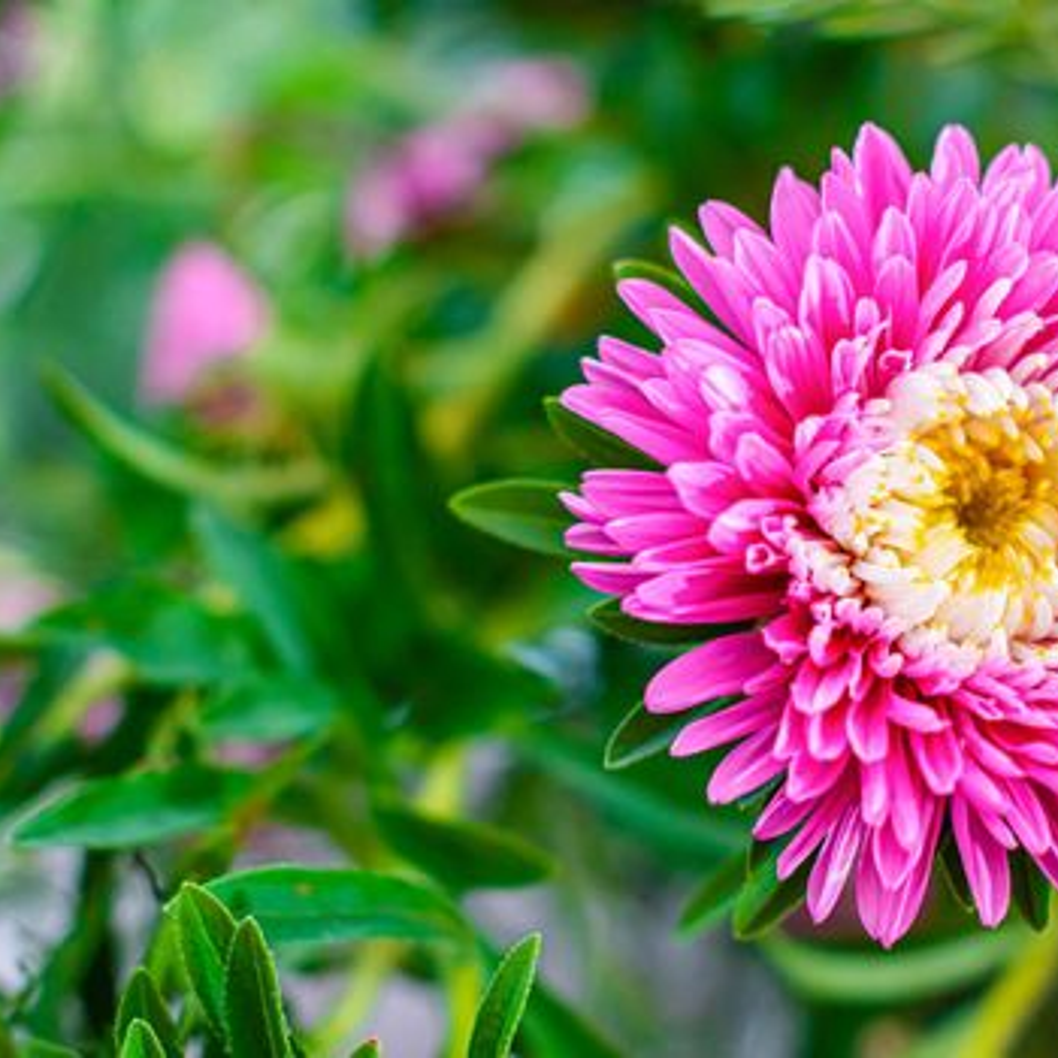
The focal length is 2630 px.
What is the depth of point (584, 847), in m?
0.385
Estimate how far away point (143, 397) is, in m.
0.409
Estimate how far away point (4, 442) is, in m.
0.433
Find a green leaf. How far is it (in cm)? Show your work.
Location: (173, 457)
Edges: (43, 385), (312, 494)
Span in the image = √((312 - 43)² + (494 - 385)²) = 290 px
Actual span ≈ 3.6 cm
Depth = focal length · actual span / span in the image = 2630 · 3.6 / 290 = 32.6 cm
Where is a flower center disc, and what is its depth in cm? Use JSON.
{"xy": [996, 515], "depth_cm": 23.9}
